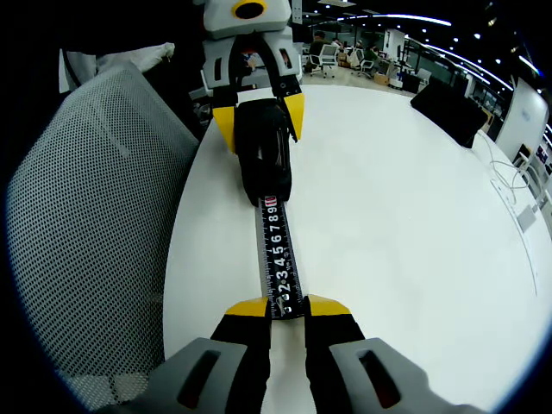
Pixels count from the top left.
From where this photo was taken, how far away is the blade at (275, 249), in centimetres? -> Around 14.0 cm.
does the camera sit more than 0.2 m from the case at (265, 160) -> No.
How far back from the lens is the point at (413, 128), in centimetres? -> Around 28.4 cm.
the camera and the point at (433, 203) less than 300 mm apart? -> Yes.
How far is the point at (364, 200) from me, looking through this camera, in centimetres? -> Around 17.6 cm.
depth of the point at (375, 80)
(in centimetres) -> Around 311.8 cm.
